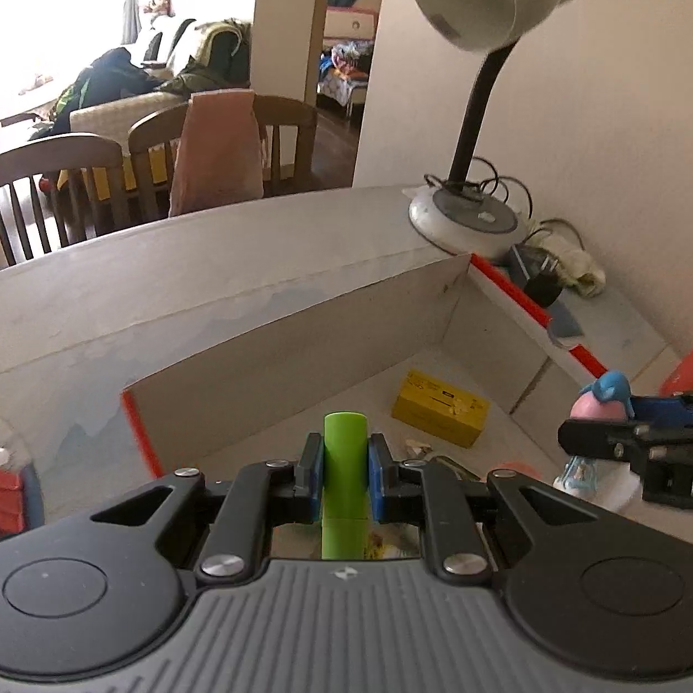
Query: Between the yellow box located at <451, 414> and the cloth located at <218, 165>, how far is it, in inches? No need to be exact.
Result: ~32in
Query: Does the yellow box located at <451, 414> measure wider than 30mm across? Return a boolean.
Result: true
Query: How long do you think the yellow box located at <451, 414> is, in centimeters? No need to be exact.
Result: My estimate is 7cm.
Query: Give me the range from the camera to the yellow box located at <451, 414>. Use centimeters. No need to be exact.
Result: 30cm from the camera.
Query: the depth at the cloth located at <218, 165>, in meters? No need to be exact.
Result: 0.85m, roughly.
